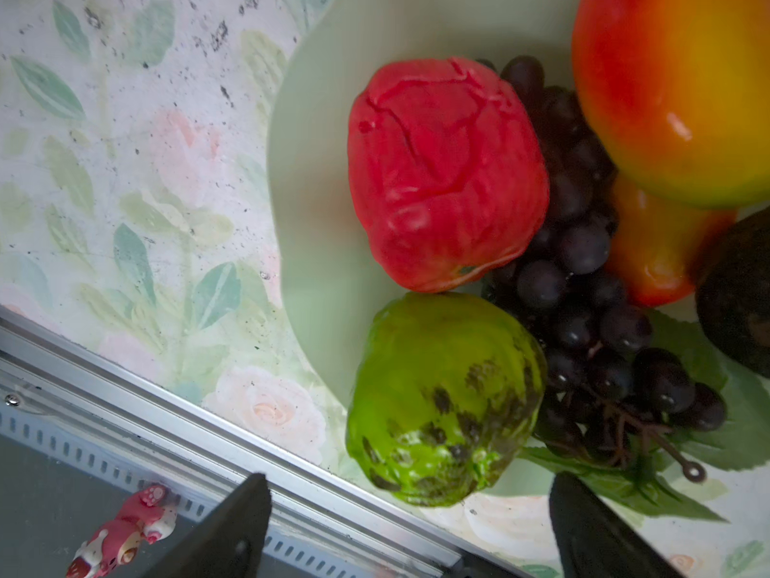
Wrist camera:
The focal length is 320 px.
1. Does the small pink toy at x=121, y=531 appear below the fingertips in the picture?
yes
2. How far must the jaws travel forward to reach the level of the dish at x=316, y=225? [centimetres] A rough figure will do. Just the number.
6
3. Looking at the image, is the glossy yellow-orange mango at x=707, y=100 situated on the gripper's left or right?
right
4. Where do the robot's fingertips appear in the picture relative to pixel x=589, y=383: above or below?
below
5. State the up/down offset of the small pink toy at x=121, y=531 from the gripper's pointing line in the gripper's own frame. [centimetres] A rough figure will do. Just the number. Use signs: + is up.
-17
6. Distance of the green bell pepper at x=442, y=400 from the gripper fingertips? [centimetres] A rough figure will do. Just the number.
3
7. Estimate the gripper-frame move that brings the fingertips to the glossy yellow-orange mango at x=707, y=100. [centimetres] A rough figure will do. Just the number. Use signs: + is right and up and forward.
[7, 9, 3]
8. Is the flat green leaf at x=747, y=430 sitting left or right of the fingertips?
right
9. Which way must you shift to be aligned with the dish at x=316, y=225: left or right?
left
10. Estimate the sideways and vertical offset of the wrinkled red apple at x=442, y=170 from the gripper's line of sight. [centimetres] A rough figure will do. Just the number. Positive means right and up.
[1, 8]
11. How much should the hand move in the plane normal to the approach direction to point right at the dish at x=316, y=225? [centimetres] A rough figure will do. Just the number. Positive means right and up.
[-3, 6]
